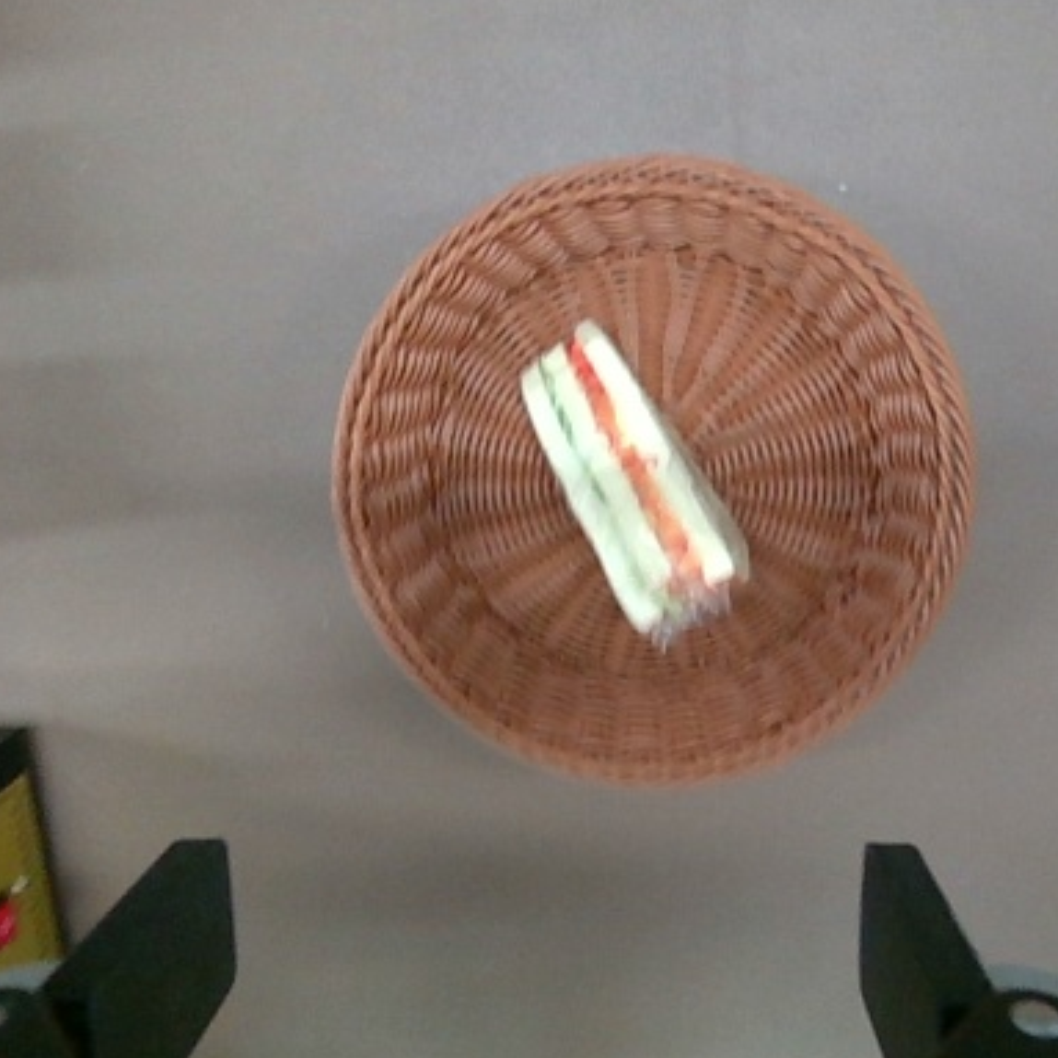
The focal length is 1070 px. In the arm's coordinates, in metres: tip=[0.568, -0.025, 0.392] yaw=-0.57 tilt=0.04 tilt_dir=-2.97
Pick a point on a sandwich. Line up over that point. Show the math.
Sandwich: pixel (628, 482)
Going straight down, the gripper lands at: (621, 508)
Error right in the image ≈ 0.003 m
Error up in the image ≈ 0.009 m
Image right, in the arm's axes = (cos(yaw), sin(yaw)) = (cos(-0.57), sin(-0.57)) = (0.842, -0.540)
Image up, in the arm's axes = (-sin(yaw), cos(yaw)) = (0.540, 0.842)
Move = error right * image right + error up * image up = 0.003 * (0.842, -0.540) + 0.009 * (0.540, 0.842) = (0.007, 0.006) m
Target = tip + move = (0.568, -0.025) + (0.007, 0.006) = (0.575, -0.019) m
Distance to move = sqrt(0.007^2 + 0.006^2) = 0.009 m
Lined up before moving (within 0.02 m)? 0.009 < 0.02, so yes
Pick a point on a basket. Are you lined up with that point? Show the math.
Basket: pixel (877, 363)
Going straight down, the gripper lands at: (621, 508)
Error right in the image ≈ 0.119 m
Error up in the image ≈ 0.054 m
Image right, in the arm's axes = (cos(yaw), sin(yaw)) = (cos(-0.57), sin(-0.57)) = (0.842, -0.540)
Image up, in the arm's axes = (-sin(yaw), cos(yaw)) = (0.540, 0.842)
Move = error right * image right + error up * image up = 0.119 * (0.842, -0.540) + 0.054 * (0.540, 0.842) = (0.129, -0.019) m
Target = tip + move = (0.568, -0.025) + (0.129, -0.019) = (0.697, -0.044) m
Distance to move = sqrt(0.129^2 + (-0.019)^2) = 0.130 m
Lined up (within 0.02 m)? 0.130 >= 0.02, so no
